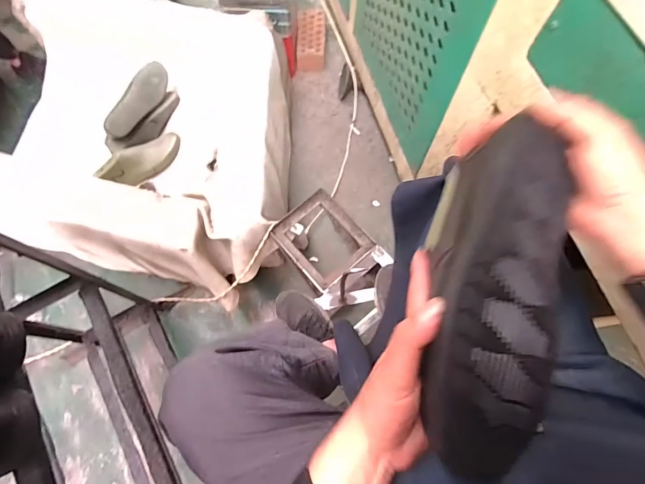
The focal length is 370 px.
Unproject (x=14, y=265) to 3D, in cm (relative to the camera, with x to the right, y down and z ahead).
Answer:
(-101.6, 7.6, 118.7)

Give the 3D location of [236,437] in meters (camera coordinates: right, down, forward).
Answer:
(-0.089, 0.200, 0.382)

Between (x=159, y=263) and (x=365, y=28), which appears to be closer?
(x=159, y=263)

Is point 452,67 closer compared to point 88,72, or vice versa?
point 452,67

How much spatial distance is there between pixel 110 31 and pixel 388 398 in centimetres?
147.4

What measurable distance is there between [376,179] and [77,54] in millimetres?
1118

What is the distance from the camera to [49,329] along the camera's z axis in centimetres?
87.1

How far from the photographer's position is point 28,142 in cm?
118.7

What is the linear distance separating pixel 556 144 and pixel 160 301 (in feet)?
3.524

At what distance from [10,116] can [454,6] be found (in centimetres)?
162.6

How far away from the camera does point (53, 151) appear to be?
1247mm

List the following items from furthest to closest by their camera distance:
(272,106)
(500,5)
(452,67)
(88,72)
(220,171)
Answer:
(88,72), (272,106), (220,171), (452,67), (500,5)

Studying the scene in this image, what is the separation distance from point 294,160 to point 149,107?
496 millimetres

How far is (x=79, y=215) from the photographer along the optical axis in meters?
0.875

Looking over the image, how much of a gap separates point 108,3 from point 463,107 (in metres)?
1.194

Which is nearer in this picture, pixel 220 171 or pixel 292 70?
pixel 220 171

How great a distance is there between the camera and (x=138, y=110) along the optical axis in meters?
1.017

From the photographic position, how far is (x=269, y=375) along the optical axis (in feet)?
1.424

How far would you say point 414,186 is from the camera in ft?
1.906

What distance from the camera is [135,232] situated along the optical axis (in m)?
0.869

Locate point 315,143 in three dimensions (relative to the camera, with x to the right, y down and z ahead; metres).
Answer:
(-0.027, -0.365, 1.350)

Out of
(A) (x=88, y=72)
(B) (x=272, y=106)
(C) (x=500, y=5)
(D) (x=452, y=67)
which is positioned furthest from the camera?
(A) (x=88, y=72)

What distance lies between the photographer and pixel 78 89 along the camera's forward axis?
1266 millimetres
